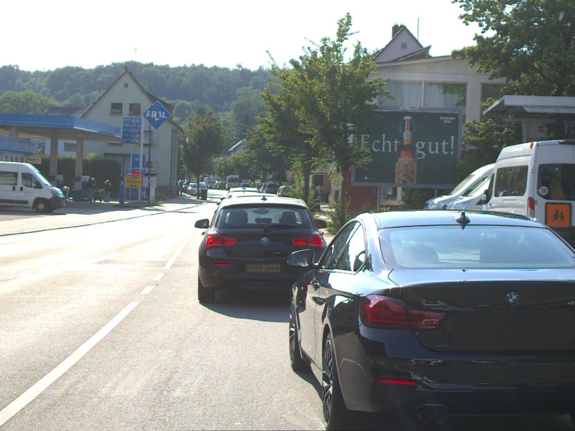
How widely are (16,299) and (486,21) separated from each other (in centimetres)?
3233

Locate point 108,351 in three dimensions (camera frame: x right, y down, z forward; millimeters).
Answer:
(-1650, 1250, 11341)

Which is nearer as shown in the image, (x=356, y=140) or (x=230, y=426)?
(x=230, y=426)

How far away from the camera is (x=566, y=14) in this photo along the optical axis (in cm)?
4074

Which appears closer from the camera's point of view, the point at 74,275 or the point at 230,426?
the point at 230,426

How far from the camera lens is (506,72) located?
42.7m

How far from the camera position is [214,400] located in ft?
29.6

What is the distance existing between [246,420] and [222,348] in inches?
136

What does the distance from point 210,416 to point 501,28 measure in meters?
38.0

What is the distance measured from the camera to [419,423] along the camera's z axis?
6.47 metres

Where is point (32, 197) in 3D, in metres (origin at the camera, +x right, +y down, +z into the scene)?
(-12.67, -0.92, 61.01)

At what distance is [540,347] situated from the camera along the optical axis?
6413 mm

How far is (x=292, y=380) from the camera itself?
32.7ft

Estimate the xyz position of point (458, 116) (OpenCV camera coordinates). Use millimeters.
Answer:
(5998, -3481, 43447)

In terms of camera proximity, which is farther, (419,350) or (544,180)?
(544,180)

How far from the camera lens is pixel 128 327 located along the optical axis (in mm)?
13444

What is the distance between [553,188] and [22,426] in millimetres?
21498

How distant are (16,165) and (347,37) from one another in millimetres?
24717

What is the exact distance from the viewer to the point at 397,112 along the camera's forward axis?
43508 mm

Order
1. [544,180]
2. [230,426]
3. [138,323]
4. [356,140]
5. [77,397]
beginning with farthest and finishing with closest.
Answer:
[356,140], [544,180], [138,323], [77,397], [230,426]

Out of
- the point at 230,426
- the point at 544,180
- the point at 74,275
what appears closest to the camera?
the point at 230,426

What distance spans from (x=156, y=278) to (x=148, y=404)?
12.1m

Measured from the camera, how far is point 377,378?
643cm
